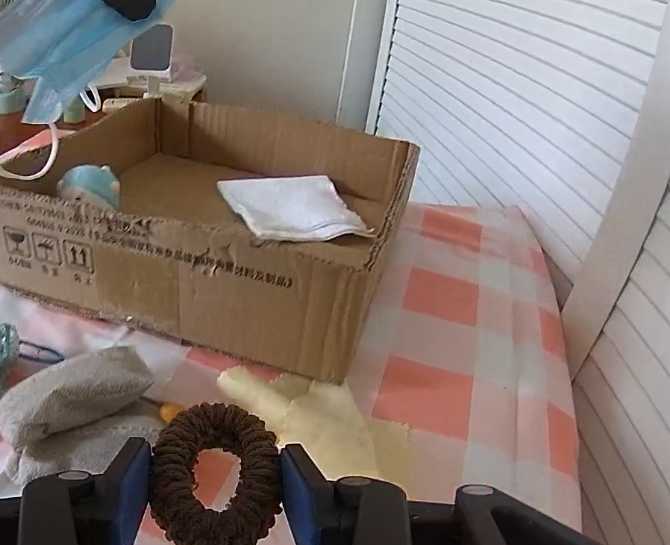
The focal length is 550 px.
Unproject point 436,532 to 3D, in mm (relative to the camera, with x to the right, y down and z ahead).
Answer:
(19, 42, 85)

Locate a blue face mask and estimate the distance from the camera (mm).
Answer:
[64,38], 203 mm

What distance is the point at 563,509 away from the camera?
0.851 ft

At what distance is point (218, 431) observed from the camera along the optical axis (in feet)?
0.440

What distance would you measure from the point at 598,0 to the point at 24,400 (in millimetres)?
550

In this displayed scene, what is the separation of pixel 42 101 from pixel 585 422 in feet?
1.401

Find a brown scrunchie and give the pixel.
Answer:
(215, 497)

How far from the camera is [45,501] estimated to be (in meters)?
0.073

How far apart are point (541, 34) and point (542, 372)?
0.379 m

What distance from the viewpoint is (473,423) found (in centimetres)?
30.1

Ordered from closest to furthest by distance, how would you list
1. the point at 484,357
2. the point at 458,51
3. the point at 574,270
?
1. the point at 484,357
2. the point at 574,270
3. the point at 458,51

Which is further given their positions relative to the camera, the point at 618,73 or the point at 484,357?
the point at 618,73

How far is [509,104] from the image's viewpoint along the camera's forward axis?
61.0 centimetres

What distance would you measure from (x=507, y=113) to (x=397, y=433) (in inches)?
18.04

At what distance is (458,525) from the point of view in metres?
0.083

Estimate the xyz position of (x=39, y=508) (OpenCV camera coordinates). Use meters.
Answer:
(-0.044, 0.036, 0.071)

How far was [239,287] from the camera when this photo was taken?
0.928ft

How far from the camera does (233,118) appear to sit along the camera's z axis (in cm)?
49.5

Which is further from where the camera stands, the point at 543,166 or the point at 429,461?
the point at 543,166
